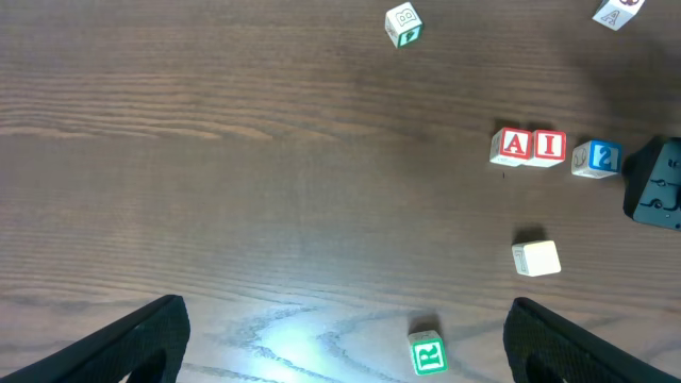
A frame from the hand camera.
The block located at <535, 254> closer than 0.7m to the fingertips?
yes
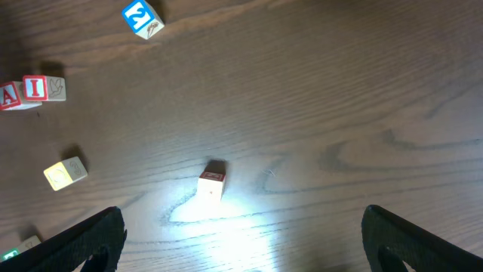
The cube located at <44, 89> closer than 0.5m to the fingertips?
yes
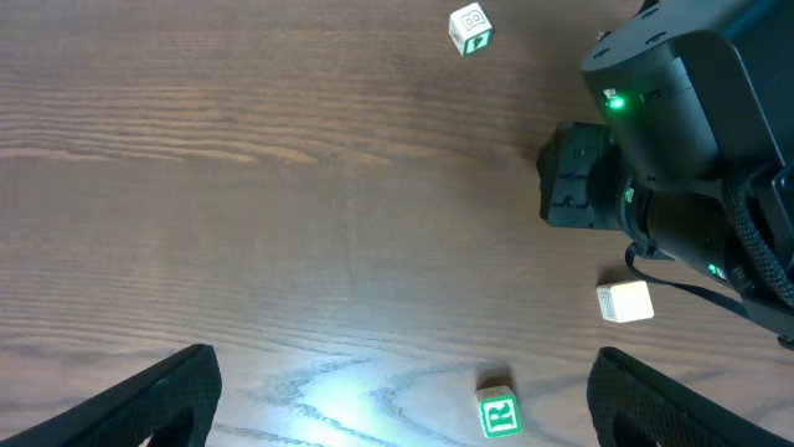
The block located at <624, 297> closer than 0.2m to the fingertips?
no
